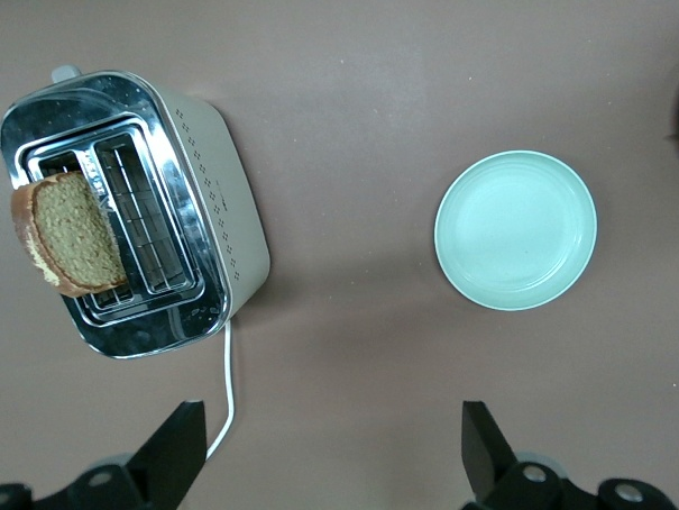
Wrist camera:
my fingertips and the toaster at pixel (x=153, y=151), less than 10 cm apart? Yes or no? no
How much approach distance remains between the fingertips and the slice at pixel (x=61, y=224)? A rough figure will do. 20 cm
Quick one: lateral offset from the jaws to the slice at pixel (x=61, y=224)? A rough figure will do. 24 cm to the left
